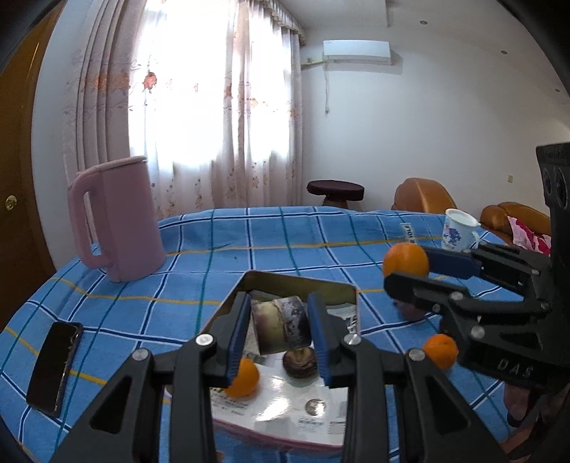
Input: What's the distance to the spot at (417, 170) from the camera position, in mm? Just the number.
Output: 2048
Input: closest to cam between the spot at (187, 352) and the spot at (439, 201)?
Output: spot at (187, 352)
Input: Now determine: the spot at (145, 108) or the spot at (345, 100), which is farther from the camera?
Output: spot at (345, 100)
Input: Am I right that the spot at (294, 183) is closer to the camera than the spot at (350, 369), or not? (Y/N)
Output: N
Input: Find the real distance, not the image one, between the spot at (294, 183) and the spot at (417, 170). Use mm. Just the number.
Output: 1481
